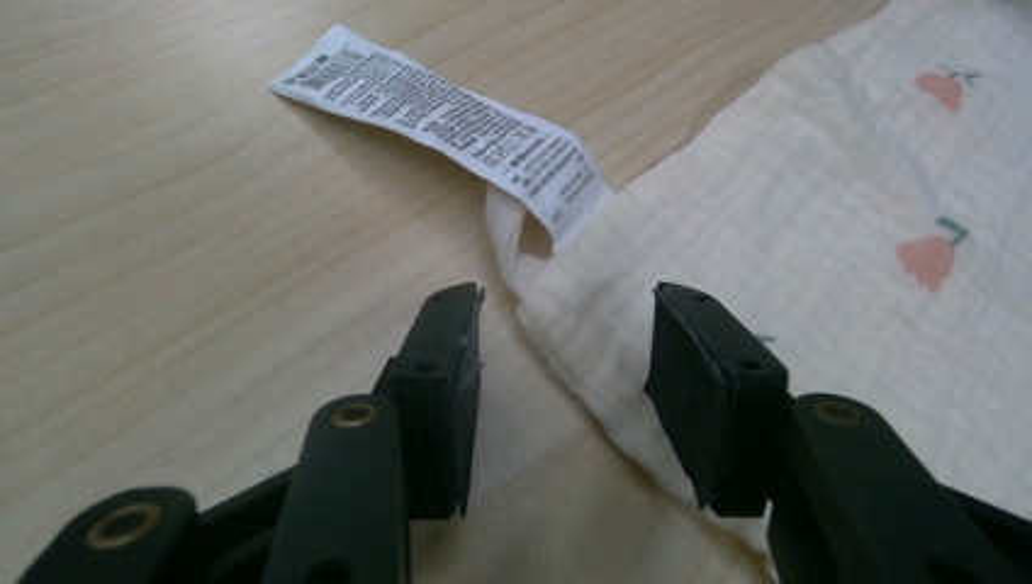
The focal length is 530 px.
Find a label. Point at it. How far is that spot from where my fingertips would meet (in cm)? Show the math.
Where the fingertips would meet: at (561, 327), depth ≈ 11.4 cm
Label: at (356, 79), depth ≈ 14.3 cm
Ahead = object depth - fingertip depth = 14.3 - 11.4 = 2.9 cm
Right of the fingertips ≈ -5.3 cm
Down from the fingertips ≈ -6.5 cm
Straight-line distance = sqrt(ahead^2 + right^2 + down^2) = sqrt(2.9^2 + (-5.3)^2 + (-6.5)^2) = 8.9 cm
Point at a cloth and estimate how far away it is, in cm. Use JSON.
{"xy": [836, 212], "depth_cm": 15.2}
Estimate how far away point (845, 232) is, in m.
0.15
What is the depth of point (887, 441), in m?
0.06
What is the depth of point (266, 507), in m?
0.06
